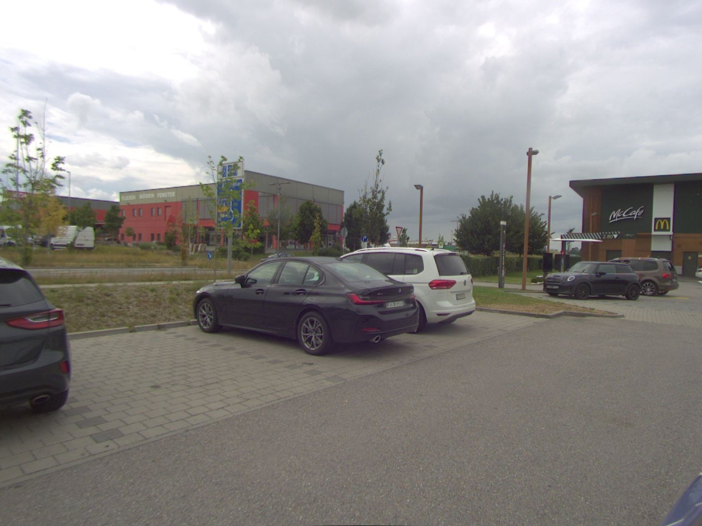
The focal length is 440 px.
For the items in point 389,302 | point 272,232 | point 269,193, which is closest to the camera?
point 389,302

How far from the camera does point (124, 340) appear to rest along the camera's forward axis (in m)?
7.47

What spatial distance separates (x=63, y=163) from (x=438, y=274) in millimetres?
9372

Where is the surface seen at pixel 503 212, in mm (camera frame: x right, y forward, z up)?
(12492, 35257, 4004)

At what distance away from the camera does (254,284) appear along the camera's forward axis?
7.66 meters

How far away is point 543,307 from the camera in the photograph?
482 inches

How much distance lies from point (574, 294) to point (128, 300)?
1603 centimetres

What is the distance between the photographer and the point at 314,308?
22.6ft

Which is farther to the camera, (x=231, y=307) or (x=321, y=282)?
(x=231, y=307)

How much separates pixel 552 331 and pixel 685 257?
138 feet

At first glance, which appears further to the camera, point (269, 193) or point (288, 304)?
point (269, 193)

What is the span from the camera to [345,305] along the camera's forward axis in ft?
20.5

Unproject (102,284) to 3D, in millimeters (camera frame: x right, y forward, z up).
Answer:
(-8830, 15726, -721)

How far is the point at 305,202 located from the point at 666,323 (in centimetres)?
5342

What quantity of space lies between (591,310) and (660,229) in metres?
36.8

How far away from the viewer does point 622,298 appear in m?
16.1

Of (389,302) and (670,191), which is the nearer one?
(389,302)

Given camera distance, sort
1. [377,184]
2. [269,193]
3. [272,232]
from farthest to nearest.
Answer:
[269,193] > [272,232] > [377,184]

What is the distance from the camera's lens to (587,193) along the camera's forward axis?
148ft

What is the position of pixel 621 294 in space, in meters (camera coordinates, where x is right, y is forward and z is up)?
(11.36, 18.00, -1.27)

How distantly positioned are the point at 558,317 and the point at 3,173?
557 inches

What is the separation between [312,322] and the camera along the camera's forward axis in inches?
259

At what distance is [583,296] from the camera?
15969 millimetres
